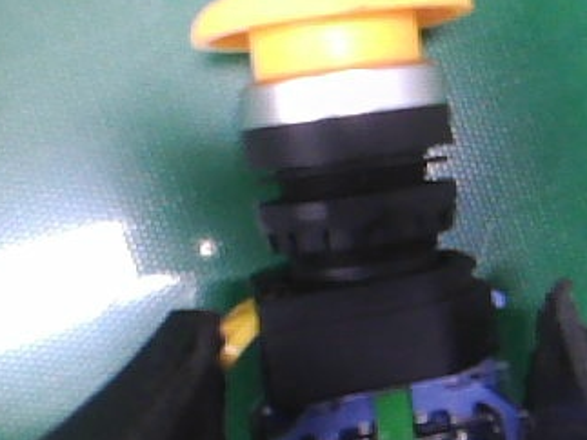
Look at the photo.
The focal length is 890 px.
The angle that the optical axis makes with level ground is 88 degrees.
